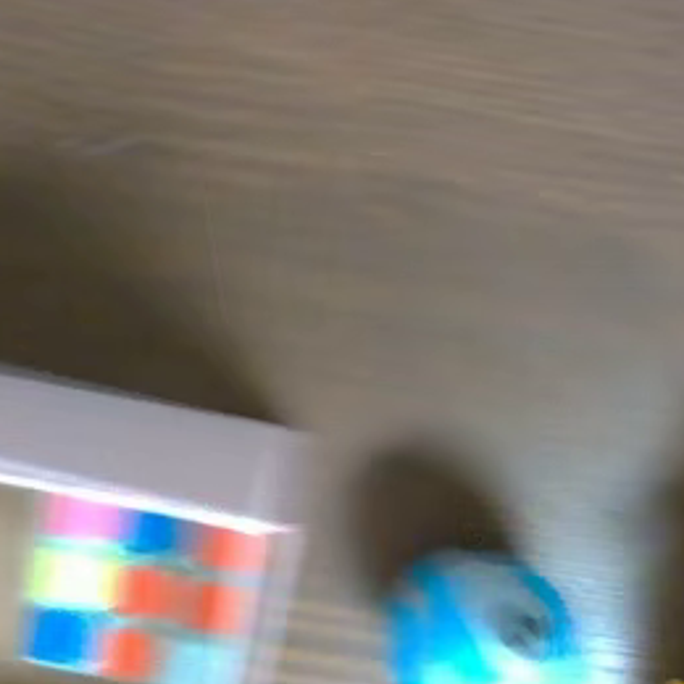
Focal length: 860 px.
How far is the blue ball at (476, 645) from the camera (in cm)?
25.7
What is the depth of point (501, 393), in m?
0.285
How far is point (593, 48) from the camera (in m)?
0.260
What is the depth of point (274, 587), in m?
0.297
